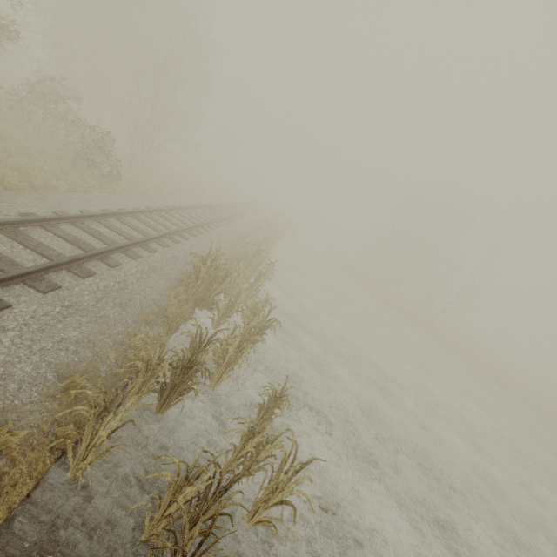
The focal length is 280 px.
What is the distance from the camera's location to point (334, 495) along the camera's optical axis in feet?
19.4

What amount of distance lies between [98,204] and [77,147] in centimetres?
450

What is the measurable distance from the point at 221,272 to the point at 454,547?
9047mm

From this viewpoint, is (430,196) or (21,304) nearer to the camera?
(21,304)

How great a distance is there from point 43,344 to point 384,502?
779cm

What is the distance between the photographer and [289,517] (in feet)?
16.2

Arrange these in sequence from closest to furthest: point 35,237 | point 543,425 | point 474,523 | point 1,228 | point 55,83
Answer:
point 1,228 → point 35,237 → point 474,523 → point 55,83 → point 543,425

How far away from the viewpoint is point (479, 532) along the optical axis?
297 inches

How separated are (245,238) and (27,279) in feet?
37.2

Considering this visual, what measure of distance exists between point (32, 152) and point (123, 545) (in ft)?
47.4

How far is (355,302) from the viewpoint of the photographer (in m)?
25.4

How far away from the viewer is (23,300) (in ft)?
15.4

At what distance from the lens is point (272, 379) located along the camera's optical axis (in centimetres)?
823

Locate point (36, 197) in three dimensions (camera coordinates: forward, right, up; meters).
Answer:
(8.28, -7.18, 2.42)

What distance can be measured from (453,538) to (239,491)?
22.7 ft

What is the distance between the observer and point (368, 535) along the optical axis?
553 centimetres

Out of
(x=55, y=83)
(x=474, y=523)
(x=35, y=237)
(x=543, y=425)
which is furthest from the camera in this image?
(x=543, y=425)

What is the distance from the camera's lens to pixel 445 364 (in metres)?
23.8

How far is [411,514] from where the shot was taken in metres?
6.68

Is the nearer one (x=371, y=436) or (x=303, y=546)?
(x=303, y=546)

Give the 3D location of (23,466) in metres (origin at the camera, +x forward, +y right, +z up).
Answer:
(3.34, -3.06, -2.25)

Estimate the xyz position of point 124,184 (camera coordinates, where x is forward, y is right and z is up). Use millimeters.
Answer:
(14602, -8099, 4905)

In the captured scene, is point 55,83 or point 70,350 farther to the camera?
point 55,83
